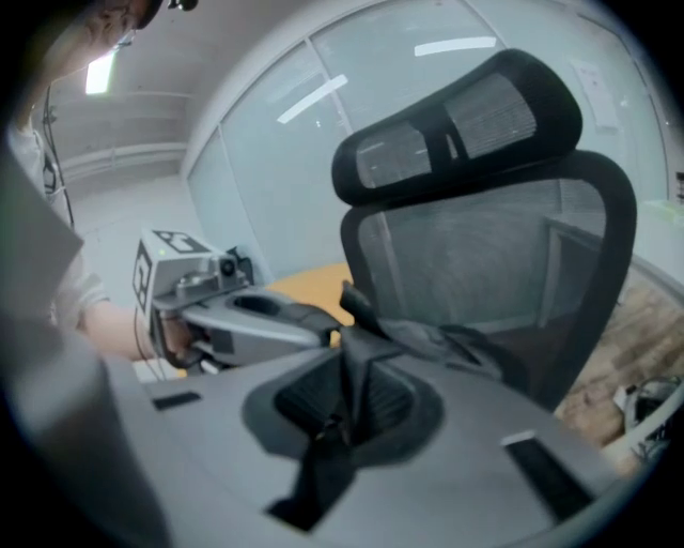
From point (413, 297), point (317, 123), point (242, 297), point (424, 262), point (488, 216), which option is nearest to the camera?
point (242, 297)

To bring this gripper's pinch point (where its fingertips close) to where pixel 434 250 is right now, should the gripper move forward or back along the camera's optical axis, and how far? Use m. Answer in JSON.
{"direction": "forward", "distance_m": 0.174}

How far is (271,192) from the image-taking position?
1046mm

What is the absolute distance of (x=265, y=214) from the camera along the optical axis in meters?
1.147

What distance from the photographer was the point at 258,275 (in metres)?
1.483

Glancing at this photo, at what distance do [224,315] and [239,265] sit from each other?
1.566m

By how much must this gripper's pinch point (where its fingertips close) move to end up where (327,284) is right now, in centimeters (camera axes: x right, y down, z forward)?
(-7.0, 1.0, 62.0)

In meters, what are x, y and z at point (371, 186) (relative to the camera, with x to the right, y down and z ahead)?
(0.049, -0.151, 0.272)

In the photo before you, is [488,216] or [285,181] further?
[285,181]

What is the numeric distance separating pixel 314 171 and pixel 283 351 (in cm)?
103.0

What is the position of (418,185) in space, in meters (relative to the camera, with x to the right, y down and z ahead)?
(0.123, -0.141, 0.237)

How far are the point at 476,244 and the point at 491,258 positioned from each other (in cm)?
3.3

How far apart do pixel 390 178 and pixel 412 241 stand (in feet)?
0.426

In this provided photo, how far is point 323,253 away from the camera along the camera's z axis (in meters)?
1.083

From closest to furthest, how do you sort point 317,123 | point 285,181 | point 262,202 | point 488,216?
point 488,216 < point 317,123 < point 285,181 < point 262,202

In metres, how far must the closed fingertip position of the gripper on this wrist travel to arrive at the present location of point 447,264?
0.260

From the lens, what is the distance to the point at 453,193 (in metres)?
0.219

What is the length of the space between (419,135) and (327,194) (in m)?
0.780

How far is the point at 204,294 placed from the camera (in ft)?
0.350

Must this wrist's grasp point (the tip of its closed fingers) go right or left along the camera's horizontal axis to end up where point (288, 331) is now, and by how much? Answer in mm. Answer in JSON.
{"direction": "left", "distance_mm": 27}

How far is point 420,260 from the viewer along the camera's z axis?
308 millimetres

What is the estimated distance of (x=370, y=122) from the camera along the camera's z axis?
0.666m

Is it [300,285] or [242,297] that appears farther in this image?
[300,285]

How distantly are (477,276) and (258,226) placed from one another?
1422 mm

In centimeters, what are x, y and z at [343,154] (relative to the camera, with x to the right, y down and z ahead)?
(-0.2, -20.8, 25.4)

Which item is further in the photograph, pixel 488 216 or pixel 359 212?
pixel 359 212

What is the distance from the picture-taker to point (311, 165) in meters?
0.868
